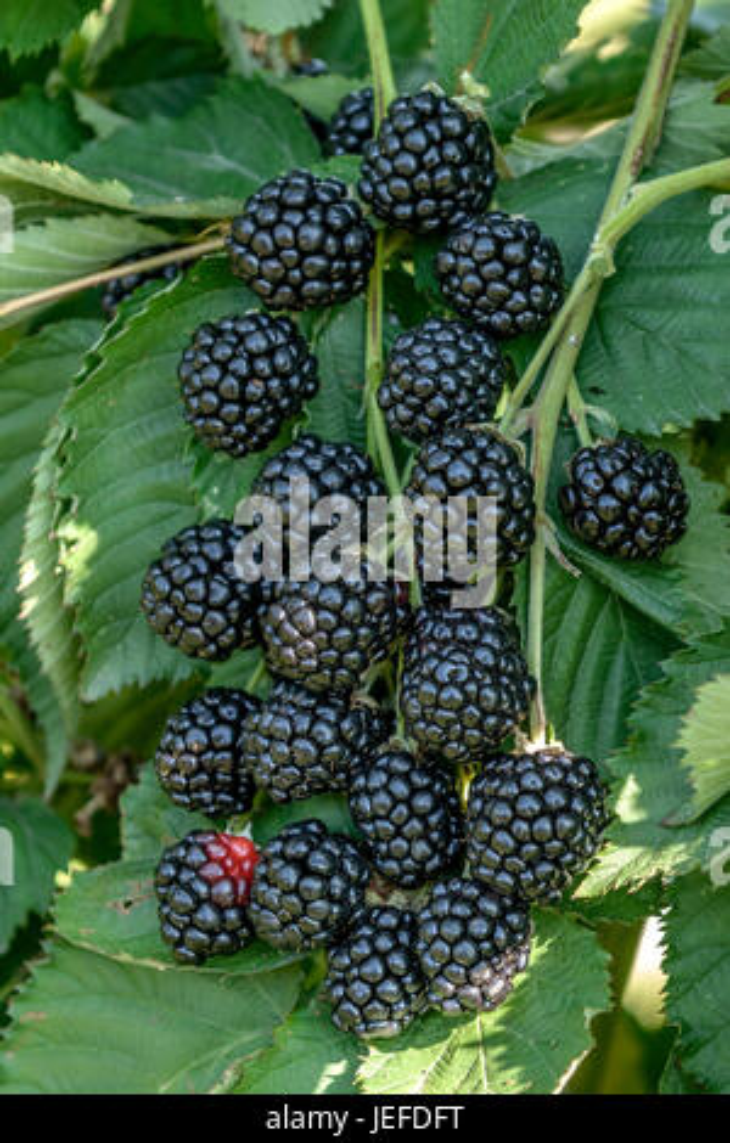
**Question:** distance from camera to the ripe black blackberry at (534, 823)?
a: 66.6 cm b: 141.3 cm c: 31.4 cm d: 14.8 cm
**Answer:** c

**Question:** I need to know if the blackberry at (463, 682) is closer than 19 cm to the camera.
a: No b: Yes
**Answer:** a

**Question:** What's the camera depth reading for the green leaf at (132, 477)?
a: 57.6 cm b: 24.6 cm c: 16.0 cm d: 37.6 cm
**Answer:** d

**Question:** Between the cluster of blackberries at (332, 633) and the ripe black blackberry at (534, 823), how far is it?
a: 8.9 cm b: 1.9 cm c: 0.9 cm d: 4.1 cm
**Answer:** d

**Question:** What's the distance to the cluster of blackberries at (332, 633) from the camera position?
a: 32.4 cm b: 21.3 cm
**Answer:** a

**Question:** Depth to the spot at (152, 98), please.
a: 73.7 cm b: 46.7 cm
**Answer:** b

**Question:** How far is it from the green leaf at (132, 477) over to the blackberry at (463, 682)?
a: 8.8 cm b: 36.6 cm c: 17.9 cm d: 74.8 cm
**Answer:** a

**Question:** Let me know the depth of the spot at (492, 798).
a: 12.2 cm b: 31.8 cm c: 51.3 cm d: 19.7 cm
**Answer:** b

